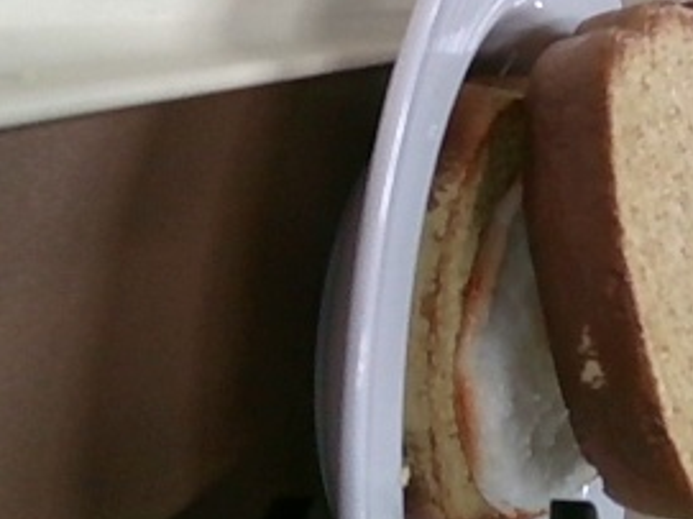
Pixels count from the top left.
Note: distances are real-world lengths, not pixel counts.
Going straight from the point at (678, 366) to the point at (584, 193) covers 0.04 m.
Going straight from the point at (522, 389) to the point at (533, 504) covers 0.03 m.
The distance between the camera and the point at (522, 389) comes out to 0.22 m.
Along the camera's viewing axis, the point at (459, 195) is 0.19 m out.
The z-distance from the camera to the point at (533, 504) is 0.23 m.
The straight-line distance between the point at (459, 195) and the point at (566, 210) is 0.02 m.
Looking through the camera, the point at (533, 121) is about 0.19 m away.
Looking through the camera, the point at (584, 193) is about 0.18 m away.
